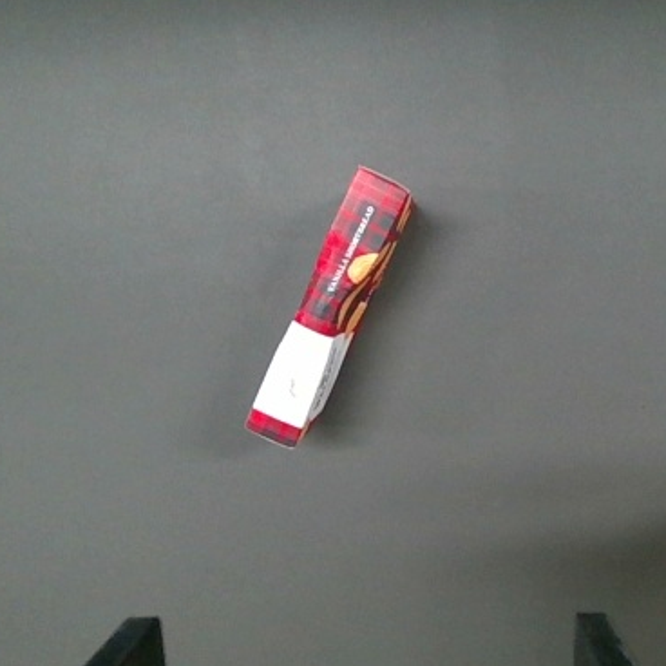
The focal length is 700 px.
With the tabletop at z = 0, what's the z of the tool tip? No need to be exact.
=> The tips are 18 inches up.
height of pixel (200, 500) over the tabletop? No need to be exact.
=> It's 0 inches up.
